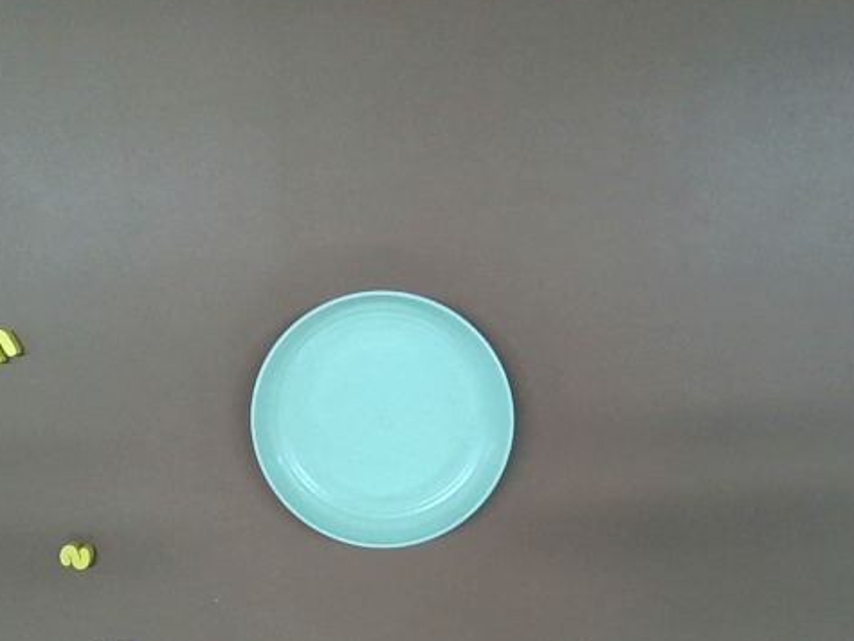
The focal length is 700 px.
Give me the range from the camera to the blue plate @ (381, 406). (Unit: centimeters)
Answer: 54.3 centimeters.
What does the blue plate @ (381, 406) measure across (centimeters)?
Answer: 19.8 centimeters.
